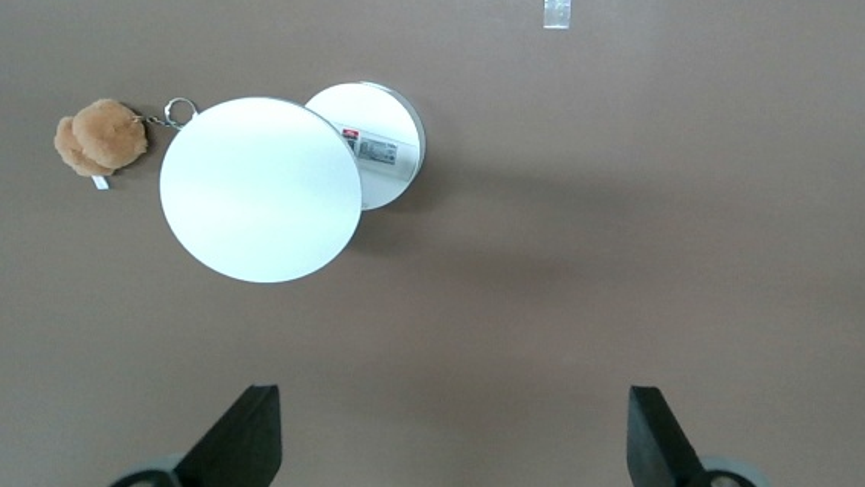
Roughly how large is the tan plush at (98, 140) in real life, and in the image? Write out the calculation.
True size ≈ 7.4 cm
Opposite edges: (63, 159), (139, 119)
Size in the image = √((139 - 63)² + (159 - 119)²) = 86 px
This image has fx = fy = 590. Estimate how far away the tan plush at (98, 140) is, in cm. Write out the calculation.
Depth = focal length × true size / size in the image = 590 × 7.4 / 86 = 50.8 cm
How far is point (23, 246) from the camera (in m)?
0.594
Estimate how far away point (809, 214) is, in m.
0.581
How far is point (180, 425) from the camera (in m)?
0.633
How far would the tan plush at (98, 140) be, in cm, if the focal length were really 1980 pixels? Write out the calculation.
Depth = focal length × true size / size in the image = 1980 × 7.4 / 86 = 170.4 cm
